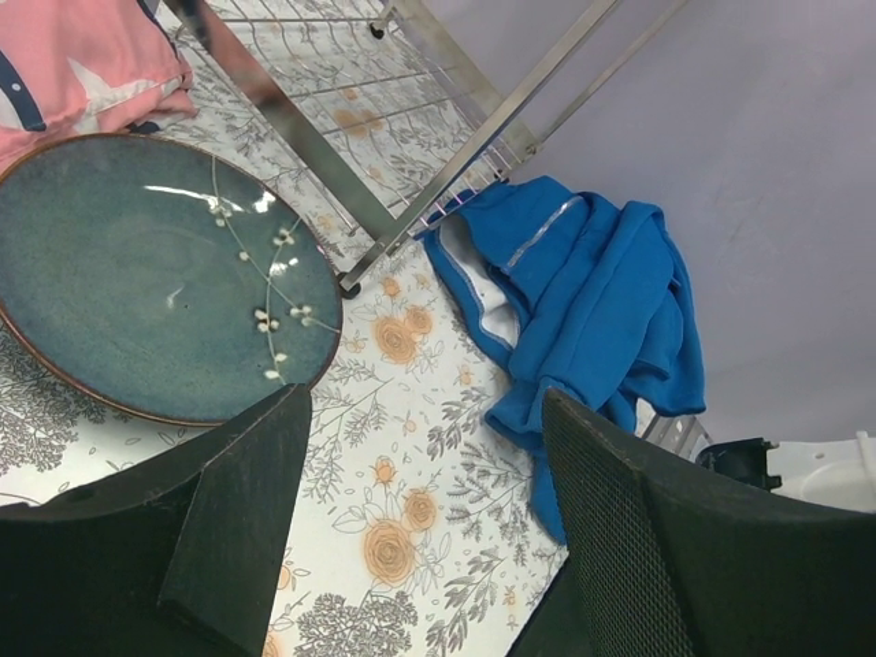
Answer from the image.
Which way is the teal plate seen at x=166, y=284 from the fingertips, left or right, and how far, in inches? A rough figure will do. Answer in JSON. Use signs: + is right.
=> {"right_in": -6}
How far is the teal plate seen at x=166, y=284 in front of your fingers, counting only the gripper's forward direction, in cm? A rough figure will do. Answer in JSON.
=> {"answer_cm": 16}
